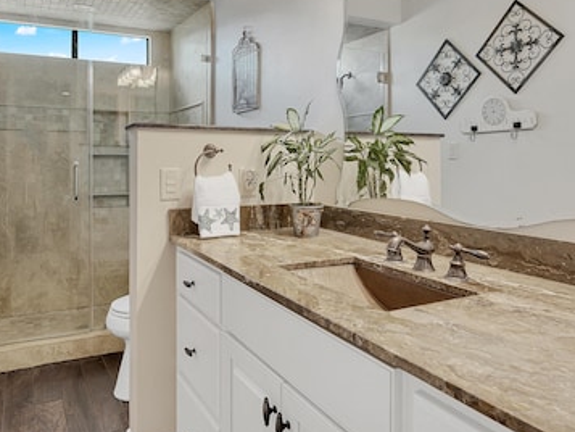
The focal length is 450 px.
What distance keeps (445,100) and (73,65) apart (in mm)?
2658

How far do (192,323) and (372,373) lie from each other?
2.97 ft

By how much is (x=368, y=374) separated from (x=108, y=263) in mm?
2806

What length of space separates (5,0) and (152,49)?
3.79 feet

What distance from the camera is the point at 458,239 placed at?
1.48m

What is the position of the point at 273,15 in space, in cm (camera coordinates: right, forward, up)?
(-8, 231, 107)

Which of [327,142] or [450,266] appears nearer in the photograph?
[450,266]

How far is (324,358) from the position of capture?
0.94 meters

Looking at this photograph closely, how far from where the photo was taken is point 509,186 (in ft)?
4.31

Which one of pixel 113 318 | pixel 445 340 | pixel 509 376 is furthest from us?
pixel 113 318

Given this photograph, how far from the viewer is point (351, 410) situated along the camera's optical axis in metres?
0.87

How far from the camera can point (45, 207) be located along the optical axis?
120 inches

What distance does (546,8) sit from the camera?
3.80 feet

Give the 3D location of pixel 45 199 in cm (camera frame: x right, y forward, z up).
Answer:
(-170, 303, 12)

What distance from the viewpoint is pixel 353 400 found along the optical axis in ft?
2.84

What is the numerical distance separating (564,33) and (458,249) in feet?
1.96

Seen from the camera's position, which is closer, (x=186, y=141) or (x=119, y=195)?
(x=186, y=141)

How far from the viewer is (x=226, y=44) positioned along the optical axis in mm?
2847

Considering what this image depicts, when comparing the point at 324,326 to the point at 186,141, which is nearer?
the point at 324,326

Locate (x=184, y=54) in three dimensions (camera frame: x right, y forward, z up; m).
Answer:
(-0.85, 3.50, 1.32)

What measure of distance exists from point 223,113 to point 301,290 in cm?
215

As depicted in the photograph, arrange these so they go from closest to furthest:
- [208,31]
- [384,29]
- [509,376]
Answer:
1. [509,376]
2. [384,29]
3. [208,31]

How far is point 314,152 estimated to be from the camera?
192 cm
